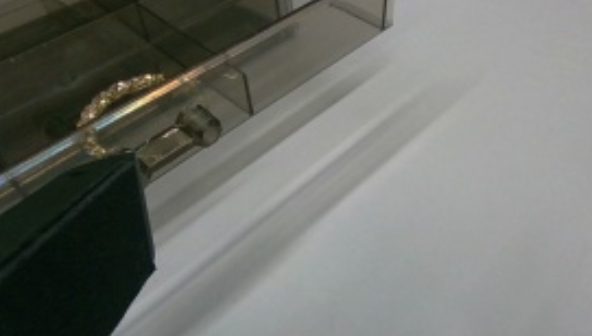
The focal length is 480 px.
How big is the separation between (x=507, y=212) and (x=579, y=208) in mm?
27

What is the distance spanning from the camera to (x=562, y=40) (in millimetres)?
242

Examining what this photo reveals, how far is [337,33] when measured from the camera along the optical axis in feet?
0.601

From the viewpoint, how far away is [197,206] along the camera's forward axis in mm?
193

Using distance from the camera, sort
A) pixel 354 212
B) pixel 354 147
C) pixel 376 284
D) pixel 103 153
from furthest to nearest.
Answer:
pixel 354 147
pixel 354 212
pixel 376 284
pixel 103 153

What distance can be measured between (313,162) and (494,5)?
16.3cm

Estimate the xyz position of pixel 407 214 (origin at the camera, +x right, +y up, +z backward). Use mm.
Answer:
(42, -18, -175)

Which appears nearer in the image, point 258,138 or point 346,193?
point 346,193

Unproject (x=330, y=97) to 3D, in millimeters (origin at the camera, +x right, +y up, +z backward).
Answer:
(18, 34, -231)

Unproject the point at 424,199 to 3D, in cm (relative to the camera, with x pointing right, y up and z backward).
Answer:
(5.0, -1.2, -17.9)

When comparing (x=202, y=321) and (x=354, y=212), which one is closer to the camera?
(x=202, y=321)

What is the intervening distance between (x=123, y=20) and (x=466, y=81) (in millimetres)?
156

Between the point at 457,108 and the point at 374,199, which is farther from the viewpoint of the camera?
the point at 457,108

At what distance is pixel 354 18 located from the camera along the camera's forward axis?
185 millimetres

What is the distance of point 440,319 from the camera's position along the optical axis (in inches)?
5.69

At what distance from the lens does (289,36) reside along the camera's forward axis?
0.166 metres

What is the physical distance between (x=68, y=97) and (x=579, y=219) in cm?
20.1

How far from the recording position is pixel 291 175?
7.78 inches

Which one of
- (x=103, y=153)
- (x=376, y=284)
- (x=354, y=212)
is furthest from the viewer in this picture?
(x=354, y=212)

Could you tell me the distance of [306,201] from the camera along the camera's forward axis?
0.186m

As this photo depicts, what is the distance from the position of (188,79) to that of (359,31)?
77mm

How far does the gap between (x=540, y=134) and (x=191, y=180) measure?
15.0cm

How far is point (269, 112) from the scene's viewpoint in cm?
22.8
